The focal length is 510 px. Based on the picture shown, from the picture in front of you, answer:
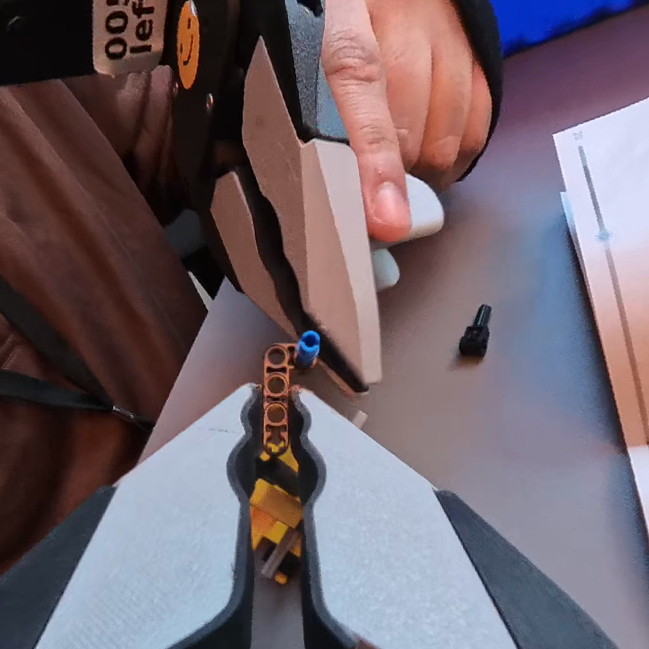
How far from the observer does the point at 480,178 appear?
0.917ft

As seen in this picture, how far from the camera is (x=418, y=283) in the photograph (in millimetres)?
251

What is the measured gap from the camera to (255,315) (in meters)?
0.309

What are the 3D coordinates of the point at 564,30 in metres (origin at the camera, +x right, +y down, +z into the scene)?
(0.119, -0.140, 0.317)

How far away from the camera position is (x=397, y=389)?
0.705 feet

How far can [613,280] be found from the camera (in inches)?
6.08

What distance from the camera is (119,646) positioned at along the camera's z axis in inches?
2.24

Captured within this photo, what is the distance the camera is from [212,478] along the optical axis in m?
0.092

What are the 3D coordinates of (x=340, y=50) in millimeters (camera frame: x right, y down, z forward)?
(3, -77, 179)

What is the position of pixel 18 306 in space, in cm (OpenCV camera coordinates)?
(-17.4, -0.7, 28.6)

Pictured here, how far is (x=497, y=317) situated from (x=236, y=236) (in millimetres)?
105

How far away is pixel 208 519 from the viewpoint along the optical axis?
81 mm

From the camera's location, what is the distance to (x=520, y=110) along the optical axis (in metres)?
0.299
